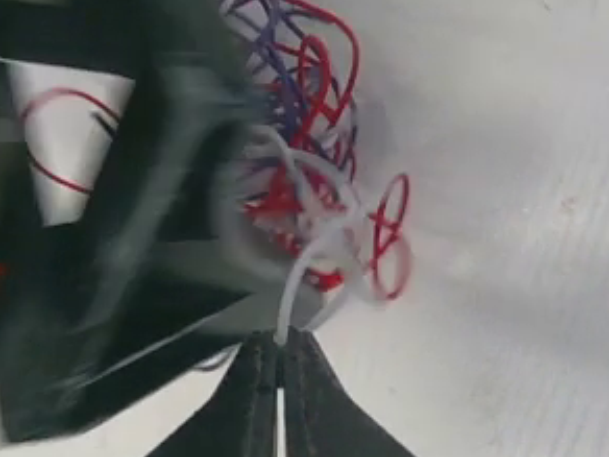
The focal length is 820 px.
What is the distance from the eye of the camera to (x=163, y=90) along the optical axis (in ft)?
0.349

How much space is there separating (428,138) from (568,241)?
5.1 cm

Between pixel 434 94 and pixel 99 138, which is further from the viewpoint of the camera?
pixel 99 138

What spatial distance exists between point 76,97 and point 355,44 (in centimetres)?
11.3

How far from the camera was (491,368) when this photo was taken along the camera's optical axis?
23.8 centimetres

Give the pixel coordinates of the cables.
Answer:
(307, 149)

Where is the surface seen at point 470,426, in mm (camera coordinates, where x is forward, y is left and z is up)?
(240, -49, -59)

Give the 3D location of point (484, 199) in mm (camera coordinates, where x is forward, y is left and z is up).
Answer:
(240, -53, 8)

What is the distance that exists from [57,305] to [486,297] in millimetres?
141

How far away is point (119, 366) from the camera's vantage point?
0.543ft

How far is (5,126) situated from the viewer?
140 mm

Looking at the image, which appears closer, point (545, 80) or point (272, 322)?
point (272, 322)

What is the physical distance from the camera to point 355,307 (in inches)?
10.09

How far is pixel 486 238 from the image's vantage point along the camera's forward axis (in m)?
0.239

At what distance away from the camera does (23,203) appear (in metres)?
0.148

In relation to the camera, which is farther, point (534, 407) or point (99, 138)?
point (99, 138)

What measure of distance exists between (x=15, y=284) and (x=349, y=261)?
4.96 inches

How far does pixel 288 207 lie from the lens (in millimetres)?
250
